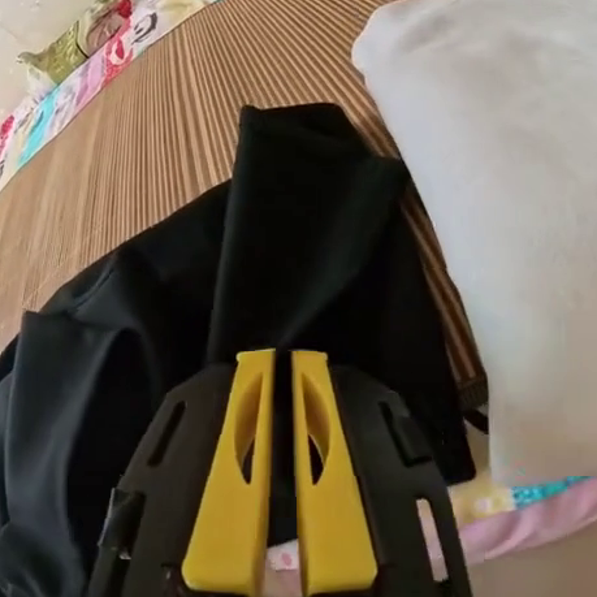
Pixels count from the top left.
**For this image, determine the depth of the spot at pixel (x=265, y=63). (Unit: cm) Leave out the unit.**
44.0

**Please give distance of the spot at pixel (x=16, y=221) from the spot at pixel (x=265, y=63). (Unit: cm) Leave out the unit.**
64.0

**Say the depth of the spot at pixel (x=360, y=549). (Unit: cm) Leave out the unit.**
5.7

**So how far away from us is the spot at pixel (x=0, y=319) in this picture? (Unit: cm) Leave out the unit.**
53.5

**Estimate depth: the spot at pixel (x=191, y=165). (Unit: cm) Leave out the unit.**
41.1

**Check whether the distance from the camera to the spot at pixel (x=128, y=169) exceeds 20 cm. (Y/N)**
Y

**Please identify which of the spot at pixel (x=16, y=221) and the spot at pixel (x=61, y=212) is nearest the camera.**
spot at pixel (x=61, y=212)

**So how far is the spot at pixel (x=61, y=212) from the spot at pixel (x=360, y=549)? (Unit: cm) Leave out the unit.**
67.7

